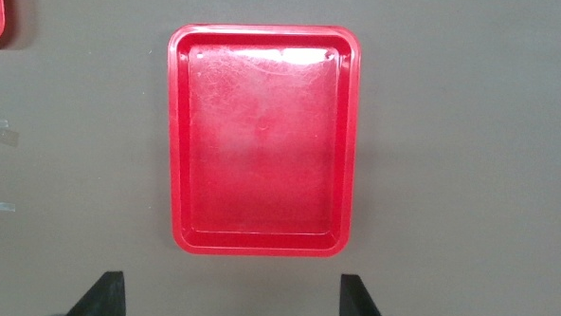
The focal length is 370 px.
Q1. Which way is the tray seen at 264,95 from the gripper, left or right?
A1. Hmm, right.

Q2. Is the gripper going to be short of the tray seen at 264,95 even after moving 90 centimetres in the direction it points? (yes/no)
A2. No

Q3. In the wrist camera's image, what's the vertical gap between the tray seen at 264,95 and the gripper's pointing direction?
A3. Go 9.3 centimetres up.

